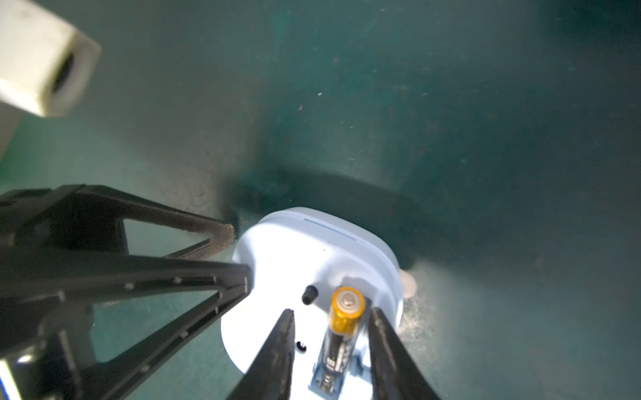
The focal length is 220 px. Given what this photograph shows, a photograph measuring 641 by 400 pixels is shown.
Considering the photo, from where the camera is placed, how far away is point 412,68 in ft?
0.401

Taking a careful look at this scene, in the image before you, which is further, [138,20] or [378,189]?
[138,20]

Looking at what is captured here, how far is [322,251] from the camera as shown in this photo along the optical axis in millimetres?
105

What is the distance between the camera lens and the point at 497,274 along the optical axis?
120mm

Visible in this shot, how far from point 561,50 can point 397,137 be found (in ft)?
0.258

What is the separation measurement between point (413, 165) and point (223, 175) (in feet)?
0.430

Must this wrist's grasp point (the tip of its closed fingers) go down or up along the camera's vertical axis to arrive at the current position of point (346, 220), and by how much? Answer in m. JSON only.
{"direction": "up", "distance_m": 0.037}

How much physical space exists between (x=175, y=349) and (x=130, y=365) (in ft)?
0.050

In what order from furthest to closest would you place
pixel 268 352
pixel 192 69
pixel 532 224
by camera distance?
pixel 192 69 > pixel 532 224 > pixel 268 352

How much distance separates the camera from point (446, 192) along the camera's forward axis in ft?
0.403

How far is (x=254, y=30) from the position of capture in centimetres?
14.8

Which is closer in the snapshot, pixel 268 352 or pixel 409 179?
pixel 268 352

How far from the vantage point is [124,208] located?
0.107 metres

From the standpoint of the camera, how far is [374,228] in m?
0.136

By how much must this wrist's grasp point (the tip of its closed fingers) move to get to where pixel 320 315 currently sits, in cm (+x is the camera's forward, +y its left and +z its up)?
(1.3, 0.3, -0.3)

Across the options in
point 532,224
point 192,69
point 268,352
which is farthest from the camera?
point 192,69

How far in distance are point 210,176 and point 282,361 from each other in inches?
5.33

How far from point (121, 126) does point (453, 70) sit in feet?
0.841

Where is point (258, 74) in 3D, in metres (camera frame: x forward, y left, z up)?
(0.150, 0.045, 0.076)

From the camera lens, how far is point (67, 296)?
61 mm

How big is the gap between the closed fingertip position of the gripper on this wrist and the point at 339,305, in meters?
0.010

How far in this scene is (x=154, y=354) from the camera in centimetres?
8.2

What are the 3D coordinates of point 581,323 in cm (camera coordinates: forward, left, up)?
(11.1, -12.7, -5.9)

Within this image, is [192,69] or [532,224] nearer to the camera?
[532,224]

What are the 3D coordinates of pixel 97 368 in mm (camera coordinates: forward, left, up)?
(73, 74, -52)

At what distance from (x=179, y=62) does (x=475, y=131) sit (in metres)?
0.204

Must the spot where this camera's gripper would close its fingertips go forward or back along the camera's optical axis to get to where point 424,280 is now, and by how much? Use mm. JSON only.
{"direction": "forward", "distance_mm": 36}
